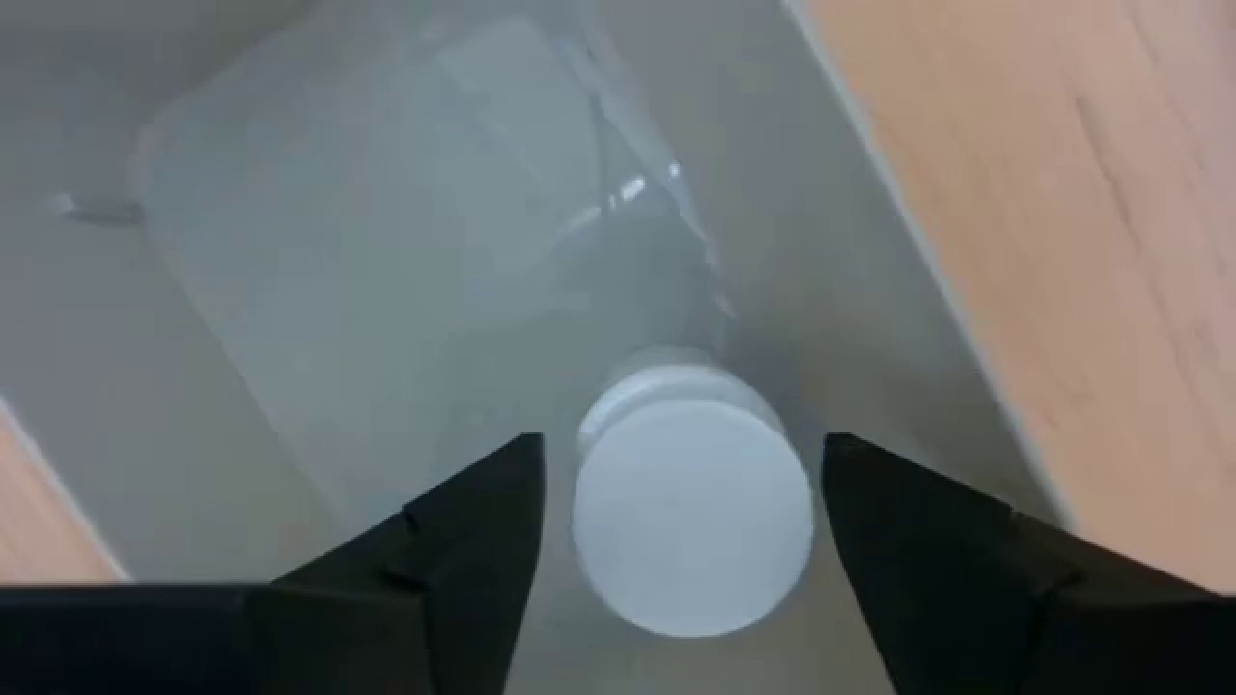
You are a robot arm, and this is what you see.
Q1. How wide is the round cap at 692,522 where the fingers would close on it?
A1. ~3.4 cm

